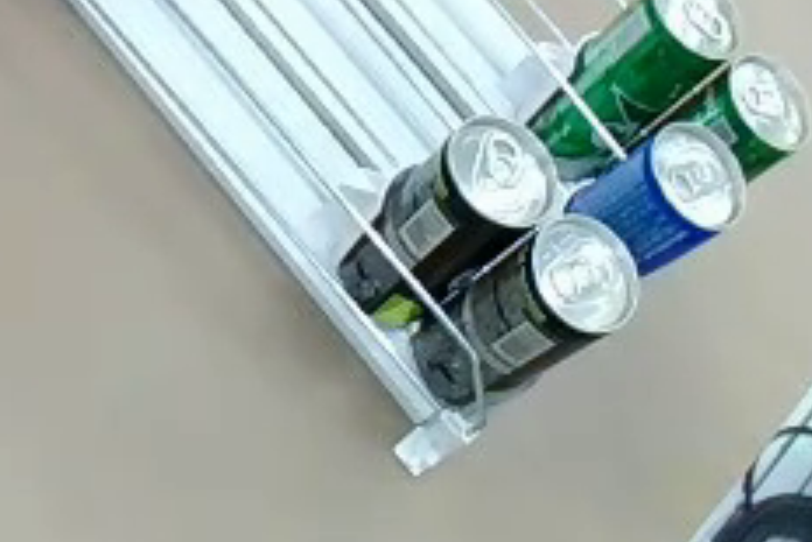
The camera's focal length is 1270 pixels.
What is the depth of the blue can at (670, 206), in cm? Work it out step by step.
Physical size ≈ 4.7 cm
Edge pixels: (631, 156), (698, 242)
Size in the image = sqrt((698 - 631)^2 + (242 - 156)^2) = 109 px
Depth = focal length * physical size / size in the image = 1270 * 4.7 / 109 = 54.8 cm
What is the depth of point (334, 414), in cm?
58.6
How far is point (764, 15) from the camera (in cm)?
80.3
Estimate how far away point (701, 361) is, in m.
0.68
